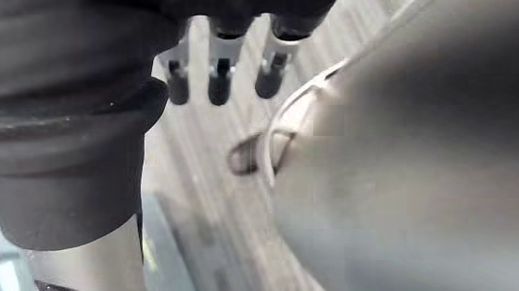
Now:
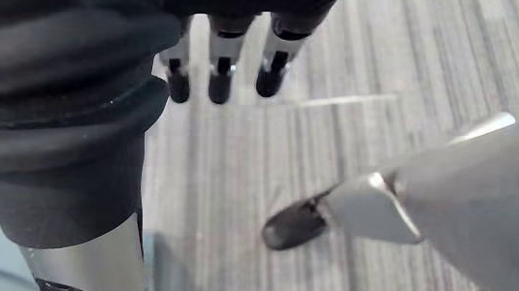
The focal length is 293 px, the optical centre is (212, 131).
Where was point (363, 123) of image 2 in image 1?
hidden
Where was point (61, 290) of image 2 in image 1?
on the gripper
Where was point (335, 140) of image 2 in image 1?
hidden
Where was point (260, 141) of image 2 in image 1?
hidden
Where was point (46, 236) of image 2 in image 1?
on the gripper
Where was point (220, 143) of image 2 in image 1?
hidden
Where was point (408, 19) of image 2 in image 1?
out of view
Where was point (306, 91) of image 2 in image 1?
hidden
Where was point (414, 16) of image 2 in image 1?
out of view
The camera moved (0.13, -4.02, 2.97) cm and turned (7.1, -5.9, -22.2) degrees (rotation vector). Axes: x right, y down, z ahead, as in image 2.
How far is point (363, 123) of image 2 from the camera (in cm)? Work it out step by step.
Match in image 1: hidden, so can't triangulate
Depth by eye ≈ 61.3 cm
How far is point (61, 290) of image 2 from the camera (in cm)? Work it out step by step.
Match in image 1: it moves with the camera, so can't triangulate
Depth by eye ≈ 7.7 cm
